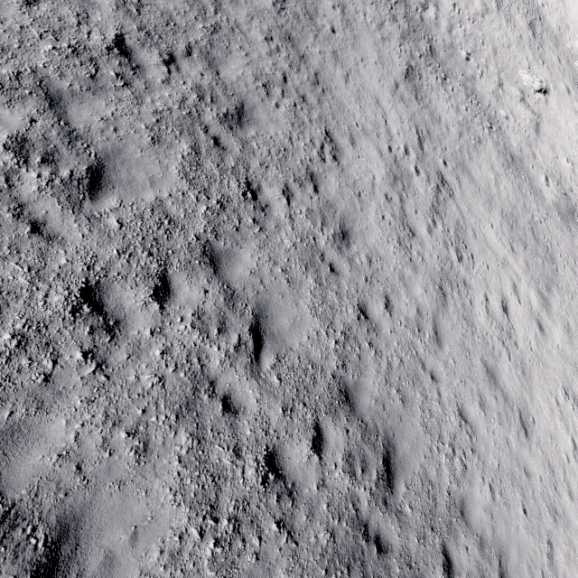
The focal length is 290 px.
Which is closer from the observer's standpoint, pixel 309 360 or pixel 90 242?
pixel 90 242

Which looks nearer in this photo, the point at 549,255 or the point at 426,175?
the point at 426,175

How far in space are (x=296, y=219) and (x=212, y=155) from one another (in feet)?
8.03

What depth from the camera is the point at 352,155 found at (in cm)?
962

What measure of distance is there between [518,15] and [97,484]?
113 ft

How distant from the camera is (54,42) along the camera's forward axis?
18.5ft

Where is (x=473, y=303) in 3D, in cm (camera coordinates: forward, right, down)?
(1003, 641, 52)

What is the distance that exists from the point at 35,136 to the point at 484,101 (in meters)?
20.4

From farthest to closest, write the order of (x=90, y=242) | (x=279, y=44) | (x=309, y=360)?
(x=279, y=44), (x=309, y=360), (x=90, y=242)

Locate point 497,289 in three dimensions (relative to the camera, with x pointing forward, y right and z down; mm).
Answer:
(10898, 7850, 17)

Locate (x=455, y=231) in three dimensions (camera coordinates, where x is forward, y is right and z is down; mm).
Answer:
(11070, 6383, -2197)

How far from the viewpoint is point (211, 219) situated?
6.11 meters

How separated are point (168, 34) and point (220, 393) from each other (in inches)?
341

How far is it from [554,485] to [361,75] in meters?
15.6

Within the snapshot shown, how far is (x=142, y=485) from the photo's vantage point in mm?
4082

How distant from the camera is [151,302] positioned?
16.3 feet

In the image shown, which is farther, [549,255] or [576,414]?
[549,255]

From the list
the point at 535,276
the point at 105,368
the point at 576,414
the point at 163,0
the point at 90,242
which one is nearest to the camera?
the point at 105,368

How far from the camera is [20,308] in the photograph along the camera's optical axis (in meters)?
4.07

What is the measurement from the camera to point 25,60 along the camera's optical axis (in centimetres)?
526

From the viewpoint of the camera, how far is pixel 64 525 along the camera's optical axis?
11.7 ft

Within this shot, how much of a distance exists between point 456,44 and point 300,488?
75.9ft

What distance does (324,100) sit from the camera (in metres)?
9.84
